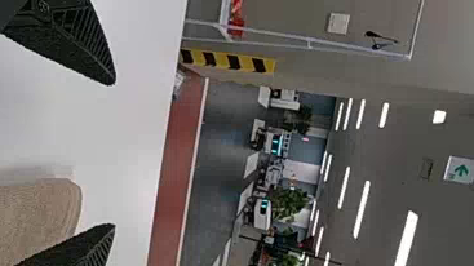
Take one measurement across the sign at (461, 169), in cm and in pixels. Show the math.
Actual span ≈ 23.3 cm
Opposite edges: (459, 183), (463, 157)
Span in the image = √((463 - 459)² + (183 - 157)²) = 26 px
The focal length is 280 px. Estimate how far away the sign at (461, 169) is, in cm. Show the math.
Depth = focal length · actual span / span in the image = 280 · 23.3 / 26 = 250.9 cm
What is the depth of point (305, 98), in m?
11.702
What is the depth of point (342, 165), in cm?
892.9
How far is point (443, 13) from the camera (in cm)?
167.8
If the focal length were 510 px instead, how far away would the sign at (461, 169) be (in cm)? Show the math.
Depth = focal length · actual span / span in the image = 510 · 23.3 / 26 = 457.0 cm
